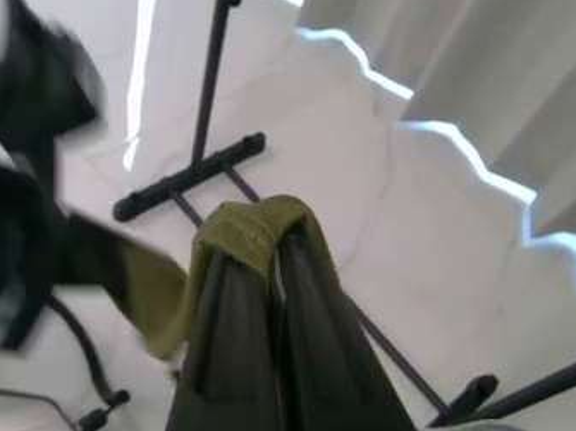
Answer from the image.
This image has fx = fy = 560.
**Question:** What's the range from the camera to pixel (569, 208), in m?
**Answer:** 1.33

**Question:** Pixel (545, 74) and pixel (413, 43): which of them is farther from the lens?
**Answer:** pixel (413, 43)

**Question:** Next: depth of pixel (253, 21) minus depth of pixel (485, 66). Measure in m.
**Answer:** 0.25

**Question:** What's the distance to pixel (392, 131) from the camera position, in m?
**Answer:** 1.50

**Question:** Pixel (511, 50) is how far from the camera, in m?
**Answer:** 1.32

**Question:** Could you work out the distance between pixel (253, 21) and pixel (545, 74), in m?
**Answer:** 0.77

